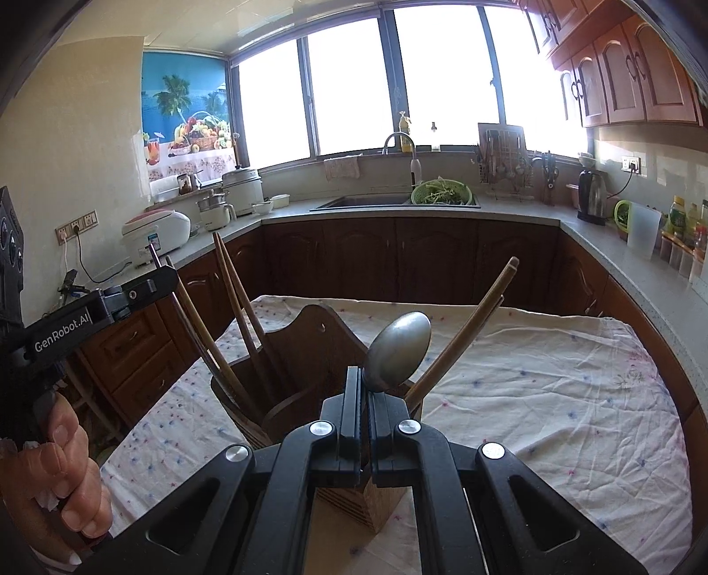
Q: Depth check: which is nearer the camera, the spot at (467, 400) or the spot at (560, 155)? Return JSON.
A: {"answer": "spot at (467, 400)"}
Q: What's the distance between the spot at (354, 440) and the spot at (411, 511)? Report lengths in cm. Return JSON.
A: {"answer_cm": 19.7}
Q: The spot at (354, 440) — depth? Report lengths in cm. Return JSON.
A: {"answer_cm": 7.7}
